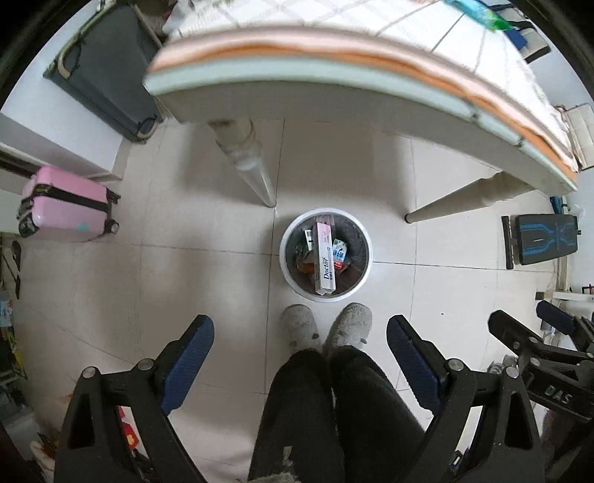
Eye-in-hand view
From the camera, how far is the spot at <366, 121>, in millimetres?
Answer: I'd estimate 203 millimetres.
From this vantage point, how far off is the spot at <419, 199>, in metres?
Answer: Roughly 0.865 metres from the viewpoint.
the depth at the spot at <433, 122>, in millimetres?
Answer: Roughly 176 millimetres.
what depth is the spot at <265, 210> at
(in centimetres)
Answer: It's 83.4 centimetres away.
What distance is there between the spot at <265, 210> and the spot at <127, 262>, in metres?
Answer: ~0.665 metres
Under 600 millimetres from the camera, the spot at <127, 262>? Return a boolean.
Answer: False
